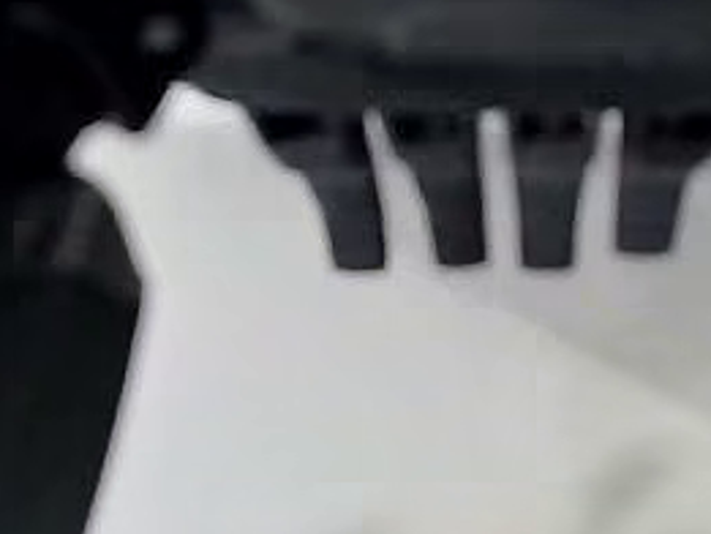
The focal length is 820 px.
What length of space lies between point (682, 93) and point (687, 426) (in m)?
0.687

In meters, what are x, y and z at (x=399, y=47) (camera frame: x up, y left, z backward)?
(0.019, -0.004, -0.073)

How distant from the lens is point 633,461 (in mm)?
676

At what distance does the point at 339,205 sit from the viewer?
0.130 meters

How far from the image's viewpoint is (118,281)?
3.57 inches

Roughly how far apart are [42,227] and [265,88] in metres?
0.025

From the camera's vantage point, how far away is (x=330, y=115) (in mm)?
107

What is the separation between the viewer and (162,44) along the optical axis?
0.078 m

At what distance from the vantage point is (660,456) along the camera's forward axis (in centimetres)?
68.2

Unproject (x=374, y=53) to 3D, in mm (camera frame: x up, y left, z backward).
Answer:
(19, -2, -77)

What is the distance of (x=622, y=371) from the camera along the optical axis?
698mm

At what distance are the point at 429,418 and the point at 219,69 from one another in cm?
59.0

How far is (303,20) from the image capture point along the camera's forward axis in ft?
0.237

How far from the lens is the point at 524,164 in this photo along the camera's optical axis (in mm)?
121

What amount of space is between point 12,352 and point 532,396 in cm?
62.7

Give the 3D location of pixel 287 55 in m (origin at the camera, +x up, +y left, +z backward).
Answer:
(0.020, 0.006, -0.081)
